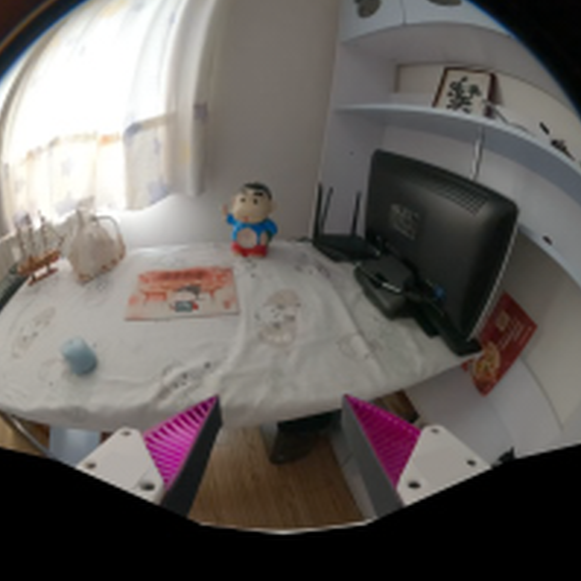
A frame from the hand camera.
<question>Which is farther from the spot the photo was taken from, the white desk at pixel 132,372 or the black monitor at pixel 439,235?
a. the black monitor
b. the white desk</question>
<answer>a. the black monitor</answer>
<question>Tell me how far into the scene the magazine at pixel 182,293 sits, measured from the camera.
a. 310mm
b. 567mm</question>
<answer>b. 567mm</answer>
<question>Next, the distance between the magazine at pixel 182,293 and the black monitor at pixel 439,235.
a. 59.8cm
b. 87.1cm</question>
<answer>a. 59.8cm</answer>
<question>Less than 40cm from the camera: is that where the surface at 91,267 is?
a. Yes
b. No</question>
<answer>b. No</answer>
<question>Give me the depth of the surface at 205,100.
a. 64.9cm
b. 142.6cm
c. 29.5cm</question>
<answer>a. 64.9cm</answer>
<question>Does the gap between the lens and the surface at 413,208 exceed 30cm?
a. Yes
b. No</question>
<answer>a. Yes</answer>
